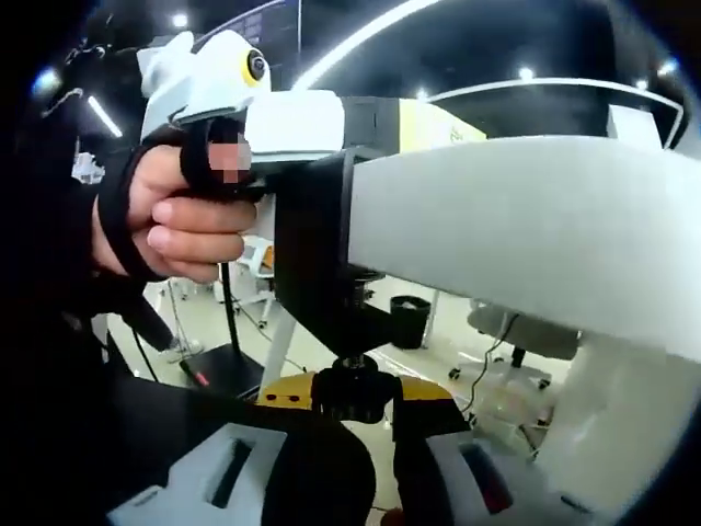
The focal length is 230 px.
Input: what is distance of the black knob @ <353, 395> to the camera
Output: Approximately 8.6 centimeters.
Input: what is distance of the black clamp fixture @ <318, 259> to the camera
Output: Approximately 6.0 centimeters.
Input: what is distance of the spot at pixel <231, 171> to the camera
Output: Approximately 6.9 centimeters.
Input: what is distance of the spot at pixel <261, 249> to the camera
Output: Approximately 148.9 centimeters.
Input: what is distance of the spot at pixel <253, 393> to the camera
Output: Approximately 77.2 centimeters.
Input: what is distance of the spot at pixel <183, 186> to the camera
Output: Approximately 7.3 centimeters.
